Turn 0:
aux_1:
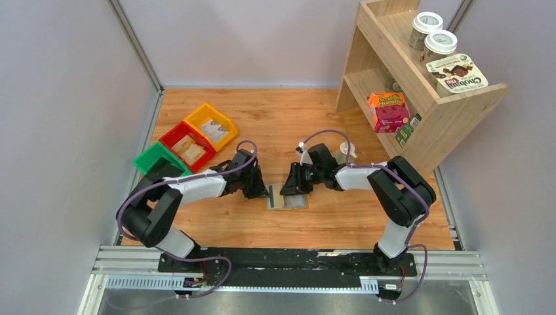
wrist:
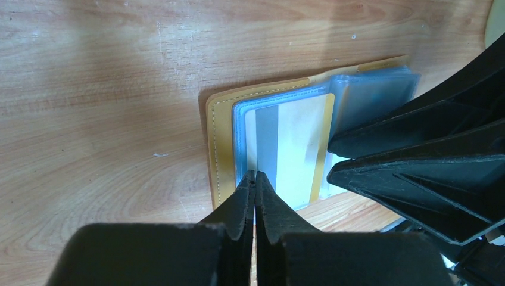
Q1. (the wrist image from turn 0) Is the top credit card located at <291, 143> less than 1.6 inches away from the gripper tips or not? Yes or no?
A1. Yes

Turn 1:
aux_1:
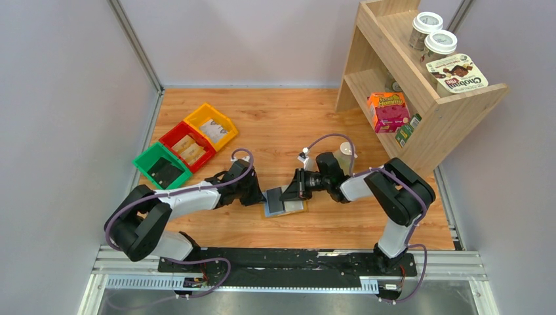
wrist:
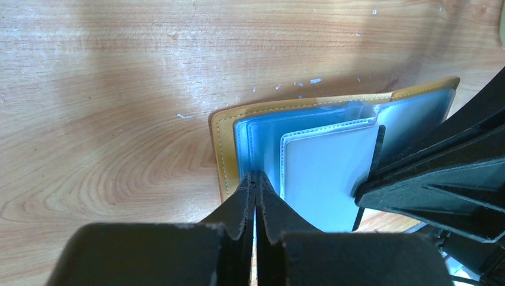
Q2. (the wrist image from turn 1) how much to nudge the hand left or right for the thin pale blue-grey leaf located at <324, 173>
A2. Right 1.5 inches

